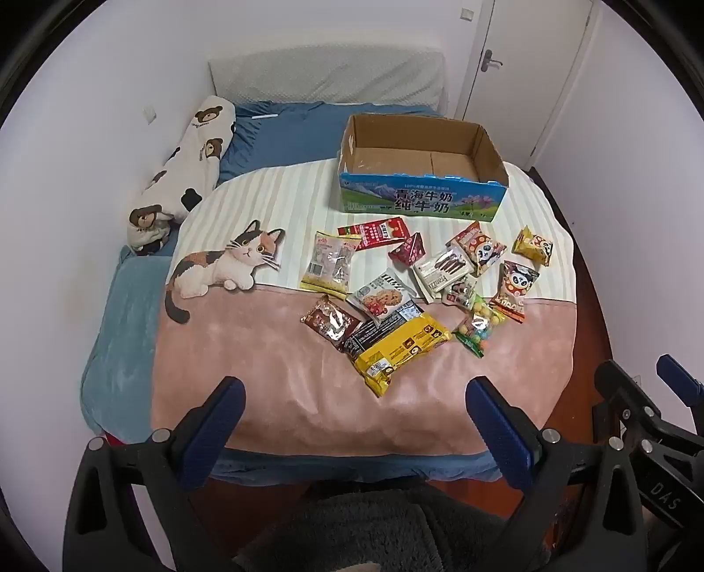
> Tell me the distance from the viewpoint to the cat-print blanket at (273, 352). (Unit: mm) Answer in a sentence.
Seen from the camera, the cat-print blanket at (273, 352) lies at a depth of 448 mm.
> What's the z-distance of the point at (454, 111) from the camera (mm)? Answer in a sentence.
The camera sees the point at (454, 111) at a depth of 1462 mm.
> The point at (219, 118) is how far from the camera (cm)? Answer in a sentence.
Seen from the camera, the point at (219, 118) lies at a depth of 113.4 cm.
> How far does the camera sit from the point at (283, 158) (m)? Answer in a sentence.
The point at (283, 158) is at a depth of 1.139 m.
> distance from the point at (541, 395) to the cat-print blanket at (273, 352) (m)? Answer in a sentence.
The estimated distance from the cat-print blanket at (273, 352) to the point at (541, 395) is 0.517 m.
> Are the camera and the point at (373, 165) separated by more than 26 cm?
yes
